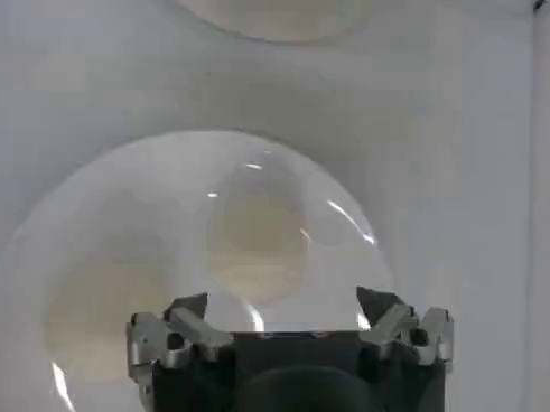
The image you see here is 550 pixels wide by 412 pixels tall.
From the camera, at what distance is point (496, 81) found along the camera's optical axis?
1.360 ft

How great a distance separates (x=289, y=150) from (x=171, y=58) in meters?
0.12

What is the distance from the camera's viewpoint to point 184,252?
0.28 meters

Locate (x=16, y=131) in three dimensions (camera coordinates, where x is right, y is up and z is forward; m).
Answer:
(-0.184, 0.053, 0.259)

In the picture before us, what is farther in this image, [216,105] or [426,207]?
[426,207]

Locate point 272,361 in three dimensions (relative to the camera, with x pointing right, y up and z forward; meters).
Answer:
(-0.001, -0.052, 0.123)

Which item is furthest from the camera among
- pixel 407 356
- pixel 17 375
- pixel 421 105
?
pixel 421 105

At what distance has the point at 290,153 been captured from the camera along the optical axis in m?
0.30

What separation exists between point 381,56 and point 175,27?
19.7 centimetres

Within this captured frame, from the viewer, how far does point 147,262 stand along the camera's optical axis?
0.901ft

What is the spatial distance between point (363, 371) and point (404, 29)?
0.36m

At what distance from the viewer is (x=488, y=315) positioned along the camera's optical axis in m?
0.39

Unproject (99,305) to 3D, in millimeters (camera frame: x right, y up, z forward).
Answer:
(-127, -71, 262)

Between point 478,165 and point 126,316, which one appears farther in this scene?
point 478,165

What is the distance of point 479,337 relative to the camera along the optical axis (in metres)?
0.39

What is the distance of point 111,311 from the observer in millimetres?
265

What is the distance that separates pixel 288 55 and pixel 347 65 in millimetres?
60

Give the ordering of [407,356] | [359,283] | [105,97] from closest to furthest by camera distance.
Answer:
[407,356] → [105,97] → [359,283]

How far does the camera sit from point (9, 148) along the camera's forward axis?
0.26 m

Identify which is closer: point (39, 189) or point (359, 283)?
point (39, 189)

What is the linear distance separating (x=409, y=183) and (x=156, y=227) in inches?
9.59

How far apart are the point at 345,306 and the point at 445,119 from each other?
220mm

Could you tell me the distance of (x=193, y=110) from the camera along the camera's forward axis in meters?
0.30
